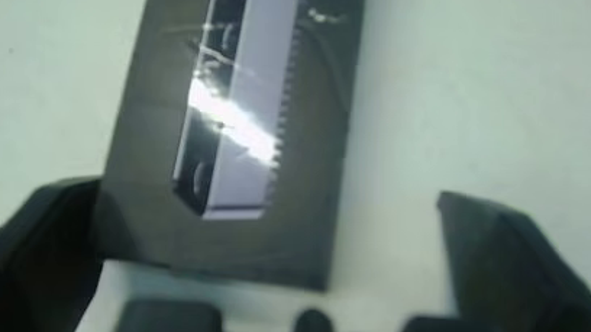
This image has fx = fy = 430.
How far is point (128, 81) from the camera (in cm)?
10.7
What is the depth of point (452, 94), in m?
0.132
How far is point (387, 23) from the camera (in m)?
0.137
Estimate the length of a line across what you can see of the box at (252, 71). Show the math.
Actual size ≈ 5.6 cm
Edge pixels: (133, 56), (352, 85)
Apparent size = √((352 - 133)² + (85 - 56)²) = 221 px
